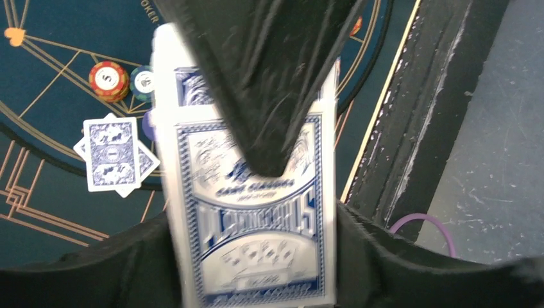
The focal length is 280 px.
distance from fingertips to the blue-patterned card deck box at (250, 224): 0.056 metres.
